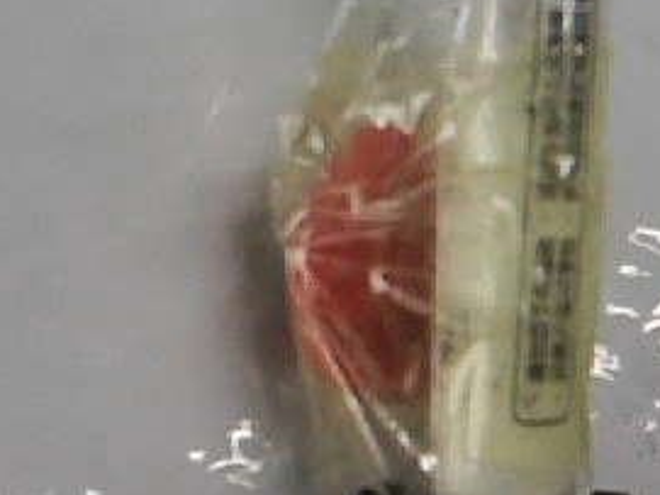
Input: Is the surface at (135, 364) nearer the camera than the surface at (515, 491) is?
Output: No.
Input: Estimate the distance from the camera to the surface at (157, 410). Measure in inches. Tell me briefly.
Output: Depth: 4.9 inches.
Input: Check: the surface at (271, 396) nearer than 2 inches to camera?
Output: No.
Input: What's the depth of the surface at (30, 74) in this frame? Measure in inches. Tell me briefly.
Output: Looks like 4.8 inches.
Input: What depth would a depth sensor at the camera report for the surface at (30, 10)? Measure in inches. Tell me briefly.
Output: 4.8 inches or so.
